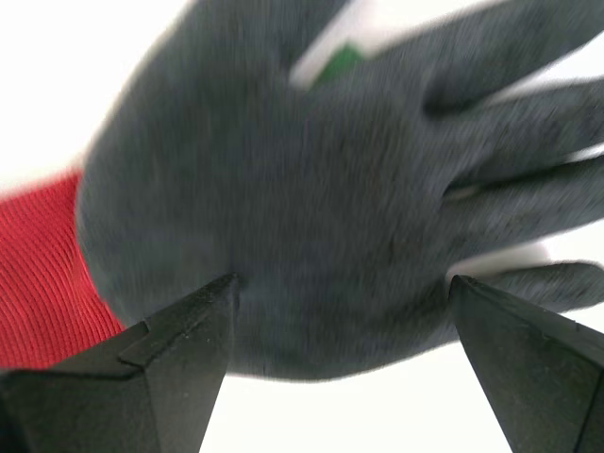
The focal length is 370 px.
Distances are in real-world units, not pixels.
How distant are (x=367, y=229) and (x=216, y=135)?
5.3 centimetres

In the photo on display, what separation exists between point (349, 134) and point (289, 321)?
64 millimetres

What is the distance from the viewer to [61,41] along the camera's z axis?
12.1 centimetres

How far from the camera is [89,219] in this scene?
0.121 meters

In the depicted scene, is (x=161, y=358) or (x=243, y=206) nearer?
(x=161, y=358)

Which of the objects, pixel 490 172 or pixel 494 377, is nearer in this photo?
pixel 494 377

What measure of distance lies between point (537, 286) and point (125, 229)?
13.7 cm

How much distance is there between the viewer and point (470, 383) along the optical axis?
145mm

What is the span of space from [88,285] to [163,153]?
5.7 centimetres

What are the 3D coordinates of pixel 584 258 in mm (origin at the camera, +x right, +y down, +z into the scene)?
(102, 11, 133)

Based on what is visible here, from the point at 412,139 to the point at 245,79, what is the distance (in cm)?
5.0

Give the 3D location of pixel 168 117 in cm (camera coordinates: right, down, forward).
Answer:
(-4.0, -3.2, 10.9)

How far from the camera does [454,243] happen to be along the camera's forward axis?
0.375 feet

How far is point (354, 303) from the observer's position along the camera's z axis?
12.0 cm

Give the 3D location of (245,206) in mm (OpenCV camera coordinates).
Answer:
(-18, -6, 113)

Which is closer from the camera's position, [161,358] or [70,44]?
[161,358]

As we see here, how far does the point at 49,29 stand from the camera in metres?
0.120

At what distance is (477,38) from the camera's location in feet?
0.340

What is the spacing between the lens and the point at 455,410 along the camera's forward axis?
148 millimetres

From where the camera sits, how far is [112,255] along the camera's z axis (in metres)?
0.123

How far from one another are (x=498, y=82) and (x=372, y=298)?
77 mm
